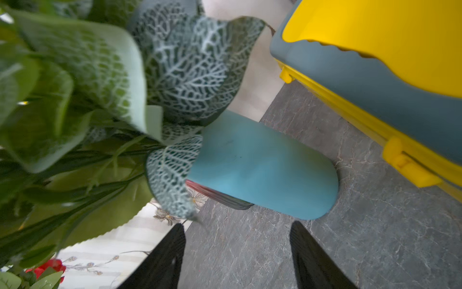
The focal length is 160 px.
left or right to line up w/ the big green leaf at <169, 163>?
I'd say left.
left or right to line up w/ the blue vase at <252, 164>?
I'd say right.
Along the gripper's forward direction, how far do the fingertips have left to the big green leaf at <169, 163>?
Approximately 21mm.
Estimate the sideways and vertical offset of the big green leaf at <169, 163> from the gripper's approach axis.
Move 41mm left and 31mm up.
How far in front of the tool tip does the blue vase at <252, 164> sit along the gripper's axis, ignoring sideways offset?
68mm forward.
